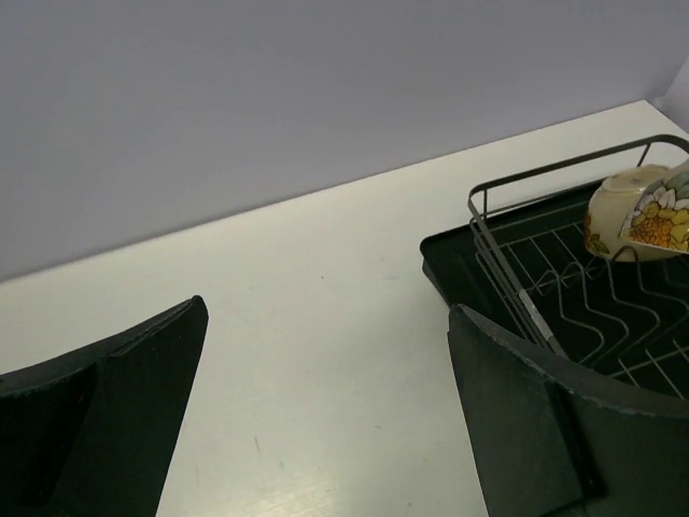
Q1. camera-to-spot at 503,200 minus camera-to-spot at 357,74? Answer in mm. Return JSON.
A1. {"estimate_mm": 82}

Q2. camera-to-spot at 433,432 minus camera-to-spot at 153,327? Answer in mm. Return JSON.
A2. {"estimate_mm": 314}

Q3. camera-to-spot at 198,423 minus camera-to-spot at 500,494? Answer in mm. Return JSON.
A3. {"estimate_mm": 349}

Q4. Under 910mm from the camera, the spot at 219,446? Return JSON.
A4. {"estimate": true}

